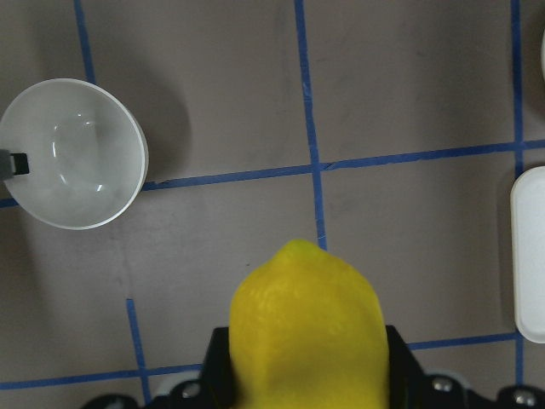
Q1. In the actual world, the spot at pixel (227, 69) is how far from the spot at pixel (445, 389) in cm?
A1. 41.0

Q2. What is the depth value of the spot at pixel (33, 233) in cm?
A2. 48.6

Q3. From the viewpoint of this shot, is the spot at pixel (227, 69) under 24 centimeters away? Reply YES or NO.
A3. NO

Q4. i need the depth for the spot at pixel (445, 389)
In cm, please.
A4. 10.6

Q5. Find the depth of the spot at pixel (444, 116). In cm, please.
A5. 45.5

